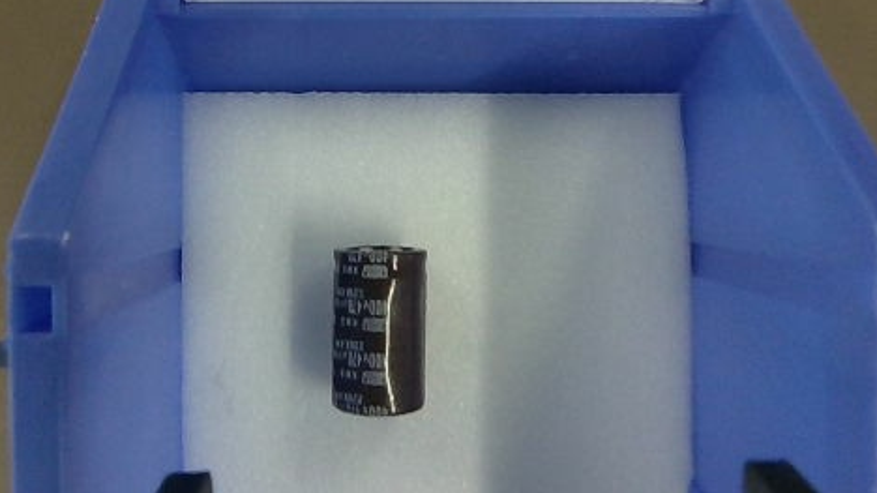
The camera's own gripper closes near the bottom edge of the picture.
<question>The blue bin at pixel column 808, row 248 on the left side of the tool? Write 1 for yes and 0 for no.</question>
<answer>0</answer>
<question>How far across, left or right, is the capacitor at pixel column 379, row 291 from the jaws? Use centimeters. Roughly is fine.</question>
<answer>2 centimeters to the left</answer>
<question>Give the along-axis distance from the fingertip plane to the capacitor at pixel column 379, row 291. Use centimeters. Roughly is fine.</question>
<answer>around 12 centimeters</answer>
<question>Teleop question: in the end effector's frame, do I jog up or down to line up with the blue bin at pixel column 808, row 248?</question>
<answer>up</answer>
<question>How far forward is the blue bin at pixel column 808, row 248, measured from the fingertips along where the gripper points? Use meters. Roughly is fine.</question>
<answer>around 0.07 meters</answer>
